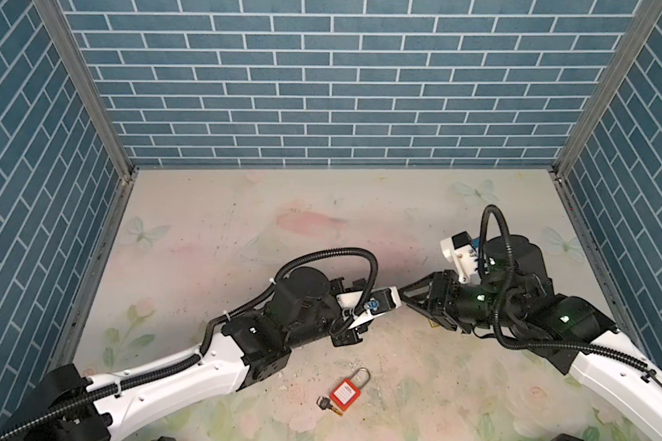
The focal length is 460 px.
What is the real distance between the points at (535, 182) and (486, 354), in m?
0.539
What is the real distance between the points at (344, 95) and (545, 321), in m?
0.712
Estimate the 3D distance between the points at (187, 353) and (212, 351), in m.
0.031
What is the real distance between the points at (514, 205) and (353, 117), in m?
0.471
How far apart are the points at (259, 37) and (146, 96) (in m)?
0.326
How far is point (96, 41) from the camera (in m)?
0.987
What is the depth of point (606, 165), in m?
1.092
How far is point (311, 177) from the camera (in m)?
1.227
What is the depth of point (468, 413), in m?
0.840
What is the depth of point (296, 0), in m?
0.917
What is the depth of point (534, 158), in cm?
125.7
